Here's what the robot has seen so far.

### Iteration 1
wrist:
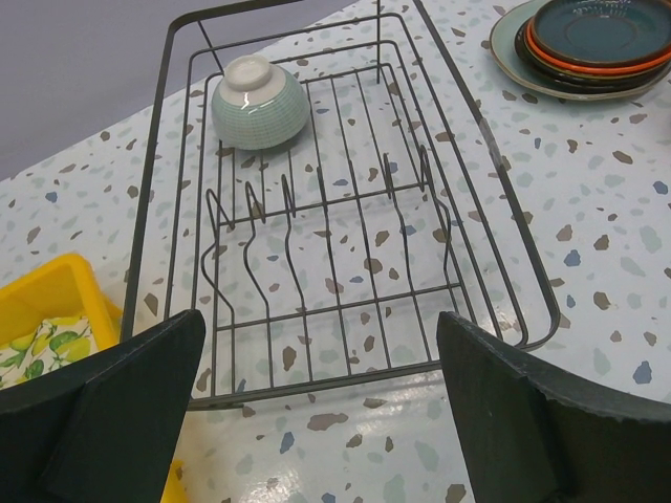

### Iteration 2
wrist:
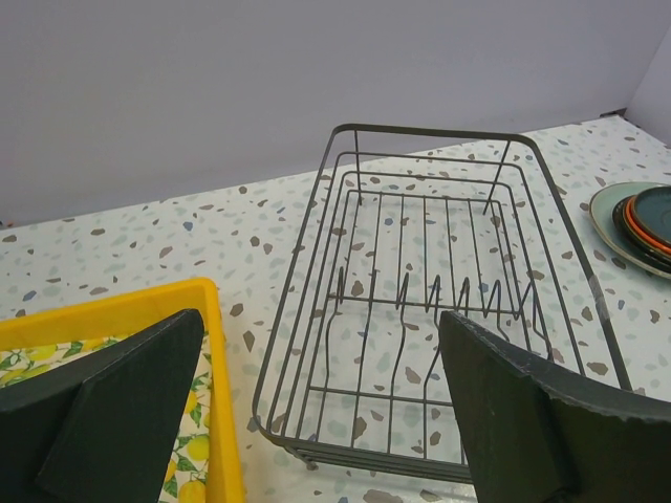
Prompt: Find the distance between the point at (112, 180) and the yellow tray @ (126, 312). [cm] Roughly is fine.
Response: 28 centimeters

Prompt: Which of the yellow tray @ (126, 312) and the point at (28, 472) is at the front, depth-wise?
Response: The point at (28, 472)

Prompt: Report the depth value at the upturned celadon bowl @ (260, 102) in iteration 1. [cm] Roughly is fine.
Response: 41 centimeters

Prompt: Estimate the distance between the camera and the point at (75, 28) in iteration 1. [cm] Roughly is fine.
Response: 46 centimeters

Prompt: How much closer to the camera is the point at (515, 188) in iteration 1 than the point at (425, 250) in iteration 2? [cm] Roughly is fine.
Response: 13 centimeters

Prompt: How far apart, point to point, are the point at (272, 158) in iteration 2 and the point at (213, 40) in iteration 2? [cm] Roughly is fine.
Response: 19 centimeters

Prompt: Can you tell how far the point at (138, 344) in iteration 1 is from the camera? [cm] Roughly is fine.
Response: 11 centimeters

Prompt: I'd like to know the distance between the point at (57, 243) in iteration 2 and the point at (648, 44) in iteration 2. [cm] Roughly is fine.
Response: 101 centimeters

